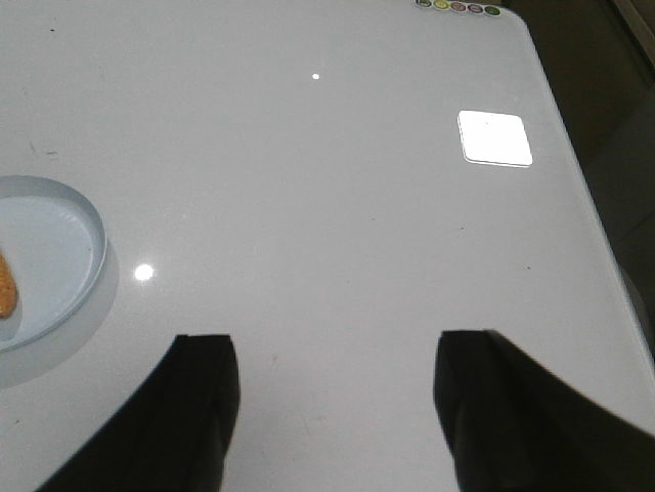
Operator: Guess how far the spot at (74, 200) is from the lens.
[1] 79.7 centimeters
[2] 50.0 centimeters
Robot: 2
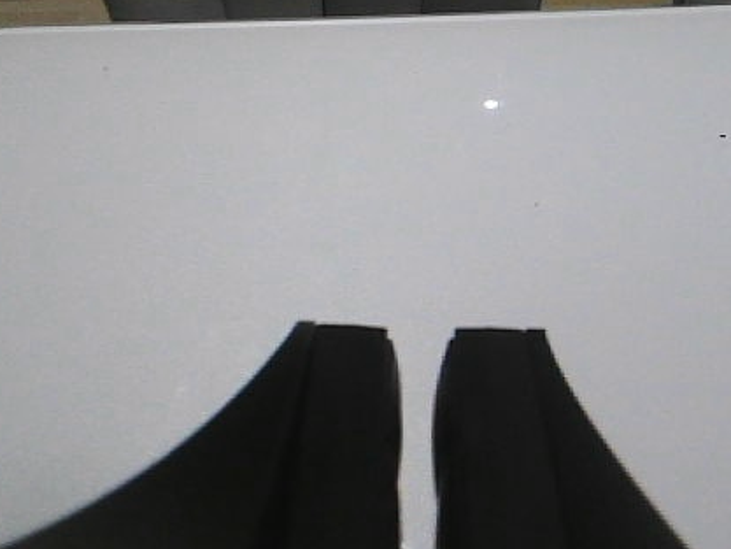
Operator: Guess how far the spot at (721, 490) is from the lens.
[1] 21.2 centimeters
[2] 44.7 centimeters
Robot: 2
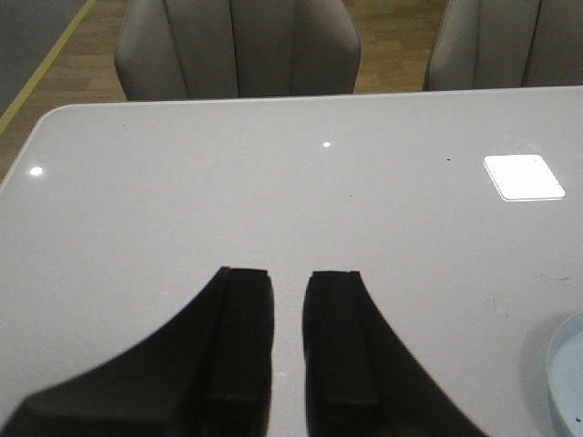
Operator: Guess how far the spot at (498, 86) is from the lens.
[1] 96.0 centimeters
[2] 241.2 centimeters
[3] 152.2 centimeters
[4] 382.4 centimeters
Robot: 1
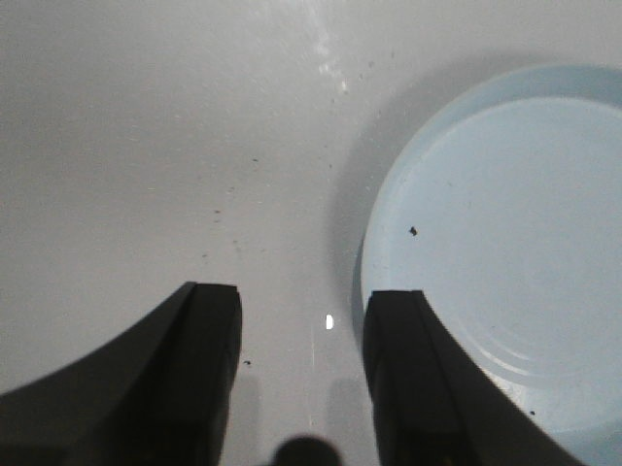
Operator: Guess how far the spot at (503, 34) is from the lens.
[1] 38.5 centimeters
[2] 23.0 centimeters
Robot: 2
